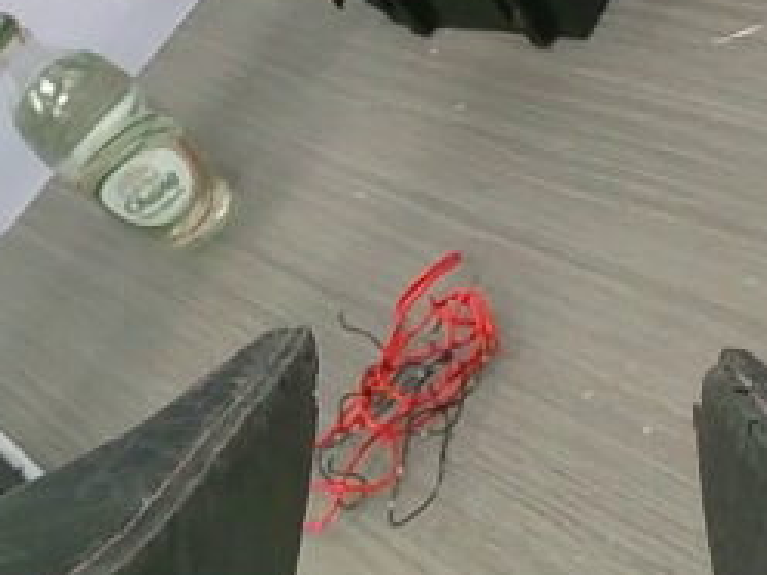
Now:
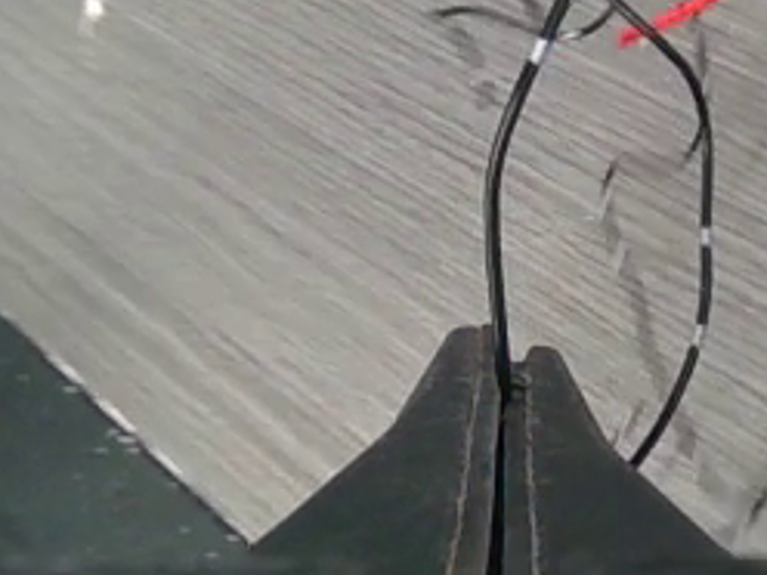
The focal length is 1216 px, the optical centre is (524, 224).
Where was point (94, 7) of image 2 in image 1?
hidden
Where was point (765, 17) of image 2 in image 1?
hidden
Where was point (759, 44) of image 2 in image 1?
hidden
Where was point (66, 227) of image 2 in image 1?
hidden
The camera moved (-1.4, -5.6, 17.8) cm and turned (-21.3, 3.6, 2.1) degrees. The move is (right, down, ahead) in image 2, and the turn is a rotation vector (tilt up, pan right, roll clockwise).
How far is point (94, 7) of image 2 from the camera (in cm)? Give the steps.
Same point in image 1: hidden, so can't triangulate
Depth by eye ≈ 40.6 cm
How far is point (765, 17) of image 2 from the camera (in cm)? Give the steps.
Same point in image 1: hidden, so can't triangulate
Depth by eye ≈ 30.7 cm
